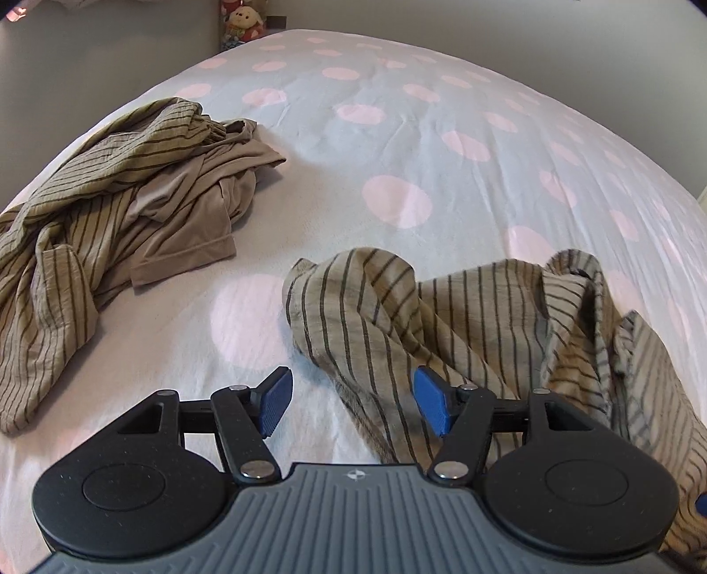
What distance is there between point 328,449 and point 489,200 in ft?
1.04

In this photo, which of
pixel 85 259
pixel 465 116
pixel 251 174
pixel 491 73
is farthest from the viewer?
pixel 491 73

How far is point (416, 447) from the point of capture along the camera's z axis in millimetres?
174

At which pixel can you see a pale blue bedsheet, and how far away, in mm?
[442,146], 416 mm

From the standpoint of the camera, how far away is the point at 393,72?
598mm

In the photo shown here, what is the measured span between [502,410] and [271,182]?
299 mm

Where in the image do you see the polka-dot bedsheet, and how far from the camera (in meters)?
[397,133], 0.421 meters

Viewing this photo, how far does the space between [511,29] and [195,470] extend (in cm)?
178.5

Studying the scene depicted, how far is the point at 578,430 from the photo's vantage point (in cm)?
7.2

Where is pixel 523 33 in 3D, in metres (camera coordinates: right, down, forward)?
(0.787, -1.217, 1.036)

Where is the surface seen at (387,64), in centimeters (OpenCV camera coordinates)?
(7.2, -52.8, 63.1)

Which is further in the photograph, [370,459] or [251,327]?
[251,327]

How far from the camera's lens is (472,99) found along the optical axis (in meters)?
0.58

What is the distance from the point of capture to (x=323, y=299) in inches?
7.42

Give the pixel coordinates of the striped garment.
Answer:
(442, 318)

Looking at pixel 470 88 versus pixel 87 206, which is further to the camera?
pixel 470 88

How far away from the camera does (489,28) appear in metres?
1.09

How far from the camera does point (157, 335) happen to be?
0.20 m

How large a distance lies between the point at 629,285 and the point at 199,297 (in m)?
0.48

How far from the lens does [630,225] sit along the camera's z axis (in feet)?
1.37
